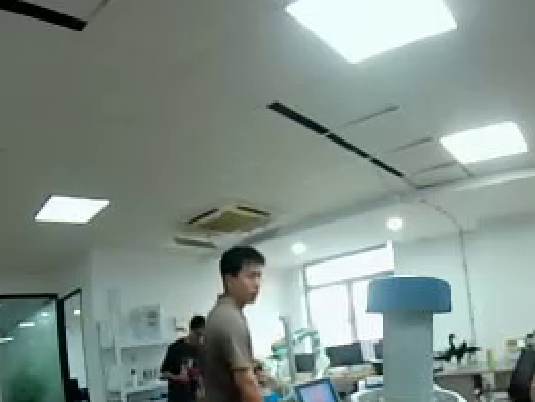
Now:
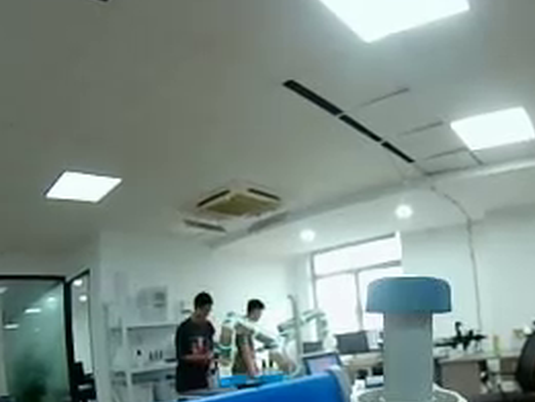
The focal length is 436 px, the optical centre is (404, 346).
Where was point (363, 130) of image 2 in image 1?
[351, 147]
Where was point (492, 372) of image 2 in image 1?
[486, 387]
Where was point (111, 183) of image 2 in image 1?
[100, 205]
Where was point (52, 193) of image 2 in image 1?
[40, 216]
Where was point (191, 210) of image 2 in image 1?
[181, 227]
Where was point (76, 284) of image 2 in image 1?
[69, 301]
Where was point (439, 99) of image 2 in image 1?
[428, 116]
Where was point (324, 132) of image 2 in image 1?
[312, 150]
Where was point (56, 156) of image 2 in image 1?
[42, 180]
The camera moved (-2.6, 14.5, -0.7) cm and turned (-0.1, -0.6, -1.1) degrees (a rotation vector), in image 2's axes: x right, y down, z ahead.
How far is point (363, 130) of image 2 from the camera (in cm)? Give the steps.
Same point in image 1: (351, 147)
Lens distortion: too large to triangulate
Estimated depth ≈ 301.0 cm
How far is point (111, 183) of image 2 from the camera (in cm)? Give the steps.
Same point in image 1: (100, 205)
Lens distortion: too large to triangulate
Estimated depth ≈ 287.9 cm
